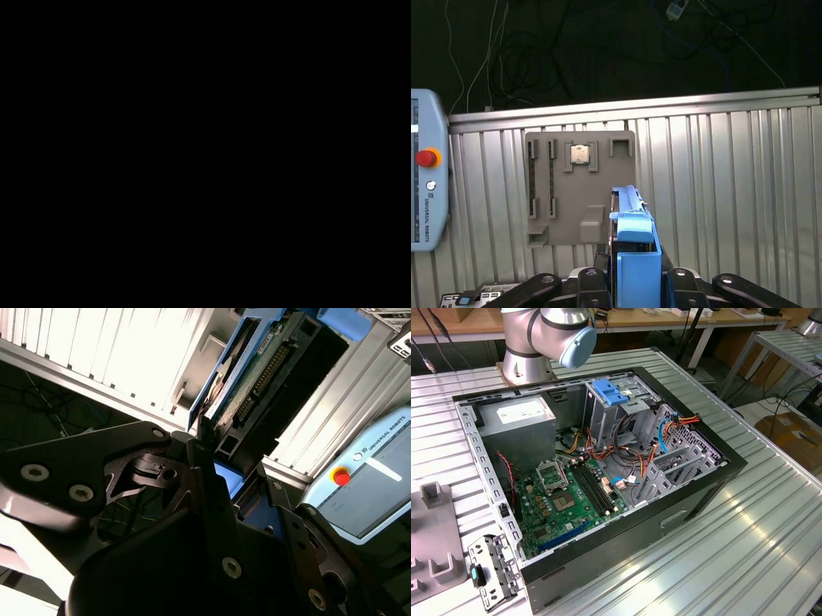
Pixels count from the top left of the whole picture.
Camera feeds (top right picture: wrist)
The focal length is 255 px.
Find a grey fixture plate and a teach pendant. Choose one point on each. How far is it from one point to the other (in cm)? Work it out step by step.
Grey fixture plate: at (579, 186), depth ≈ 48.4 cm
Teach pendant: at (424, 193), depth ≈ 45.4 cm
Gap in the image plane ≈ 27.8 cm
Depth gap = 48.4 − 45.4 = 3.0 cm
Straight-line distance = √(gap in the image plane² + depth gap²) = √(27.8² + 3.0²) = 28.0 cm
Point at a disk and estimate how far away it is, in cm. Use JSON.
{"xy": [632, 221], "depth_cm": 12.5}
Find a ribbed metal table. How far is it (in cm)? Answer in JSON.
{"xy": [719, 193], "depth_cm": 49.8}
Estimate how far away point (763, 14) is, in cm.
131.9
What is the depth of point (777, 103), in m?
0.492
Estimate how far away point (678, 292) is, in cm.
9.2
